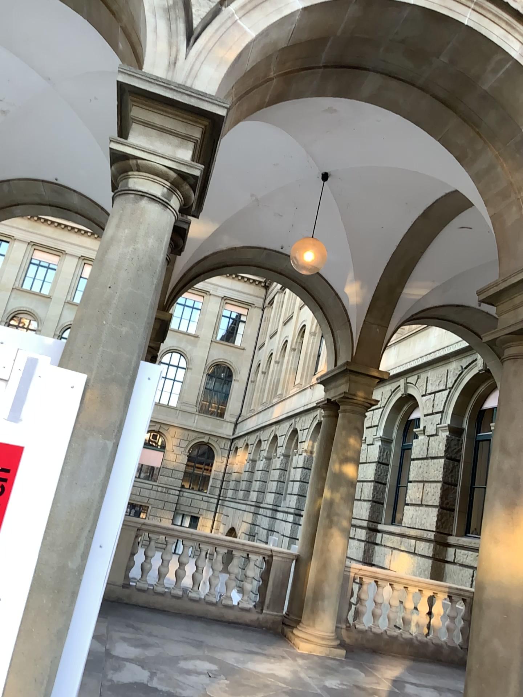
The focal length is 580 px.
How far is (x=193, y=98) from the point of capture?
10.4ft

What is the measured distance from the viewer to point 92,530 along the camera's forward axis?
2953 millimetres

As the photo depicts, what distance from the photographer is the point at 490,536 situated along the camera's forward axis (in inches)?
154

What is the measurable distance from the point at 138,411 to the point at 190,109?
169 cm

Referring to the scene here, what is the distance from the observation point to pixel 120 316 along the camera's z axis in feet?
9.77

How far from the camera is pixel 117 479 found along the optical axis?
117 inches

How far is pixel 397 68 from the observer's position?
14.6 ft

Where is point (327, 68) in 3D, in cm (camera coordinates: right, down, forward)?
(51, -209, 444)

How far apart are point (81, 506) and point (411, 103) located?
3.93m

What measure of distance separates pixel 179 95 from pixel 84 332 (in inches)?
54.4

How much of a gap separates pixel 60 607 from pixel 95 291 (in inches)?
59.9

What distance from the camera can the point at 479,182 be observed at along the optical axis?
482 centimetres

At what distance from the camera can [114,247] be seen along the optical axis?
3.04m

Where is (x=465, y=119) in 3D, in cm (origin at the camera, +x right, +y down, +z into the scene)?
(161, -174, 455)

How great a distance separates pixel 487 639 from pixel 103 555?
102 inches

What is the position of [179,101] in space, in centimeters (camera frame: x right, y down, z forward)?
(-44, -130, 314)

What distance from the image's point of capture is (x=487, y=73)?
4109 mm

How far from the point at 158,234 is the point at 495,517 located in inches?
113
